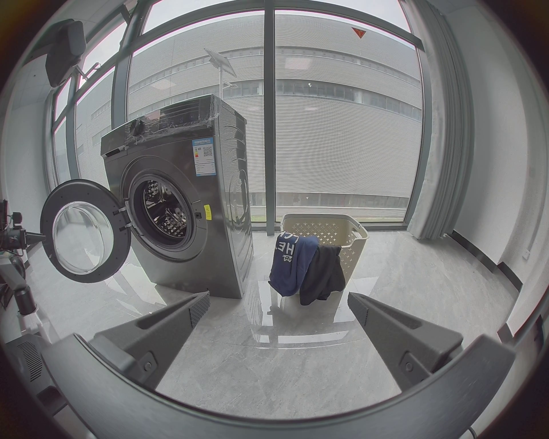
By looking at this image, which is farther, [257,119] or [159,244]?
[257,119]

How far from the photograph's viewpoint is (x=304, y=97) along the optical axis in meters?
0.91

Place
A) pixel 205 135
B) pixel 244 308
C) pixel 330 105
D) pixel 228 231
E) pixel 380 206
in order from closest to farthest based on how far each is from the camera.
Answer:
pixel 205 135 < pixel 228 231 < pixel 244 308 < pixel 330 105 < pixel 380 206

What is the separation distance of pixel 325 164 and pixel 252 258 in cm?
91.8

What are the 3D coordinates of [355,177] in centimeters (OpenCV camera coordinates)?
(70.3, -36.4, 117.3)

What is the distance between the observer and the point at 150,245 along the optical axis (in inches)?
22.29

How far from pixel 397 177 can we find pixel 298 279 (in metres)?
1.41

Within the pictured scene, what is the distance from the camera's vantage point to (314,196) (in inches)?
49.43

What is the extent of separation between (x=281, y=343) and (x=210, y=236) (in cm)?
50.9

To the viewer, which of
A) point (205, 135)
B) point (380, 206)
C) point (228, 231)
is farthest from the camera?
point (380, 206)

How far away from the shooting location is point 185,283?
0.65 m

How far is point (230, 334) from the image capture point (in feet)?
1.69

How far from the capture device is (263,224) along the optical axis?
52.31 inches

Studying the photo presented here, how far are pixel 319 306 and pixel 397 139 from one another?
4.888 feet

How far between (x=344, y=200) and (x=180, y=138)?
129.0cm

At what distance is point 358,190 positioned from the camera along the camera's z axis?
1224 mm

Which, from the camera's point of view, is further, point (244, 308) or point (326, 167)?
point (326, 167)

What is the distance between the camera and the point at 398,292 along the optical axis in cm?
64.5

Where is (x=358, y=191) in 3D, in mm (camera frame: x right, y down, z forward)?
(760, -249, 1229)

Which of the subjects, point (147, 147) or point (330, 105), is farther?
point (330, 105)

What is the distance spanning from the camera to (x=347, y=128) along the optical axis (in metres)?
1.00

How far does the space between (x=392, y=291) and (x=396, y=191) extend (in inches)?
40.97

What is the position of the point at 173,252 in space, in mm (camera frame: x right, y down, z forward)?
(-440, 147, 565)
